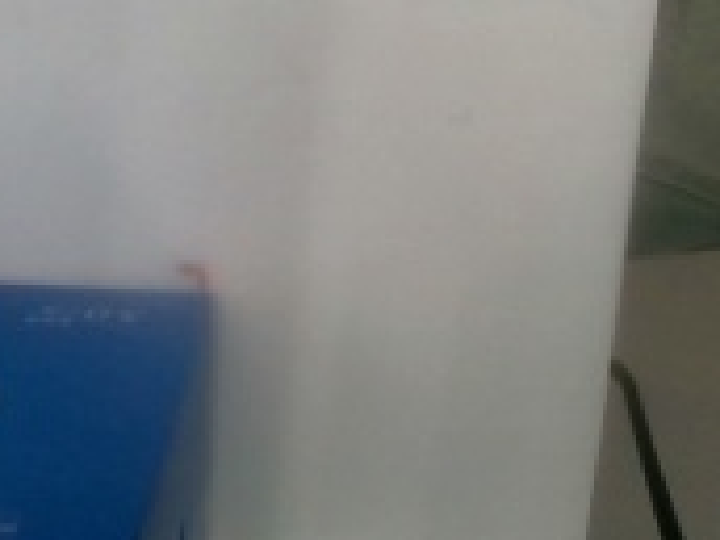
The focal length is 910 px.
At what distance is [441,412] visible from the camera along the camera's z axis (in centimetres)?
32.6

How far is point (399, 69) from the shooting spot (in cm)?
29.0

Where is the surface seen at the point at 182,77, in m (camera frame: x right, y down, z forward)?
(-0.057, -0.062, 0.286)

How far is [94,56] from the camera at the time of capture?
28.3 centimetres

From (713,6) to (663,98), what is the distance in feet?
0.153

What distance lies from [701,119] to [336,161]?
0.193m

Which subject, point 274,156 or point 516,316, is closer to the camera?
point 274,156

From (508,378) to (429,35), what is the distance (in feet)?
0.401

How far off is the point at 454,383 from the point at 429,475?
0.036 meters

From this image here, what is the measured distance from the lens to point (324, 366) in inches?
12.52

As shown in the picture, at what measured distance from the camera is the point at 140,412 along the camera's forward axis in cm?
22.2

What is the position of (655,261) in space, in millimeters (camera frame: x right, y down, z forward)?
(319, -10, 996)

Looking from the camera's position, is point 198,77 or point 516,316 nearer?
point 198,77

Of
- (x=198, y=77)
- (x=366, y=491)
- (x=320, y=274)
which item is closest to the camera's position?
(x=198, y=77)

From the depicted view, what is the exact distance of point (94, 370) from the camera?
0.793 feet

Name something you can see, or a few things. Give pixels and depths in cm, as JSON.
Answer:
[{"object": "carton", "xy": [56, 412], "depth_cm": 21.5}]

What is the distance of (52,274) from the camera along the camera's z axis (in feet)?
0.992

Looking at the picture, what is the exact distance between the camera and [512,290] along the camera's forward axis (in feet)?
1.032
